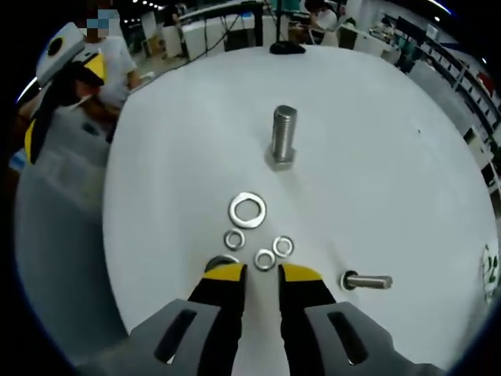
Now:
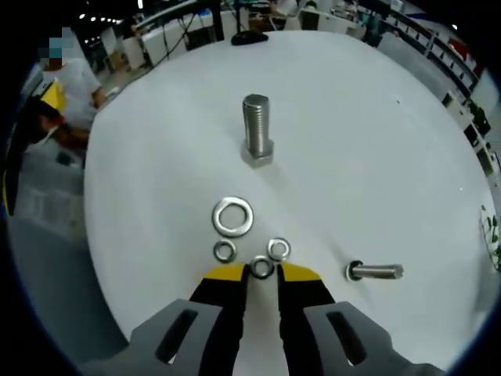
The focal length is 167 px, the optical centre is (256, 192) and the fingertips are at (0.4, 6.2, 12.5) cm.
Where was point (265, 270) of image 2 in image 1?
[268, 263]
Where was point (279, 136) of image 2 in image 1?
[302, 146]
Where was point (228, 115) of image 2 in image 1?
[258, 120]
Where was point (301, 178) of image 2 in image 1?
[315, 187]
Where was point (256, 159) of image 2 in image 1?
[277, 163]
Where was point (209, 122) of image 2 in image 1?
[240, 122]
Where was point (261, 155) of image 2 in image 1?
[282, 160]
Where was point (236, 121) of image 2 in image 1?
[265, 126]
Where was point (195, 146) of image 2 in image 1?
[223, 142]
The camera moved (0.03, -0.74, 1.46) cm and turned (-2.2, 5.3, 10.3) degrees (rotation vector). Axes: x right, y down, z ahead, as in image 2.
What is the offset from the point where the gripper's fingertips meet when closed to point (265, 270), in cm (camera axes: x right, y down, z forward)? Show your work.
Match in image 1: (268, 263)
Lens distortion: too large to triangulate
Estimated depth ≈ 11.9 cm
Right of the camera ≈ 0.7 cm
Down from the camera ≈ 6.0 cm
From the fingertips = (right, down, depth) − fingertips = (0.7, 6.0, 11.9) − (0.4, 6.2, 12.5) = (0.3, -0.2, -0.6) cm
Between the fingers? yes
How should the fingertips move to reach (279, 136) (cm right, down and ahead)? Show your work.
Match in image 1: (302, 146)
Lens distortion: small
Without the rotation = (302, 146) rotated by (2.2, -5.3, -10.3) degrees = (277, 134)
Parallax in x = 277 − 279 = -2 px, too small to triangulate
Estimated depth ≈ 16.8 cm
Right of the camera ≈ 2.4 cm
Down from the camera ≈ -5.8 cm
From the fingertips = (right, down, depth) − fingertips = (2.4, -5.8, 16.8) − (0.4, 6.2, 12.5) = (2.0, -12.0, 4.3) cm
Between the fingers? no
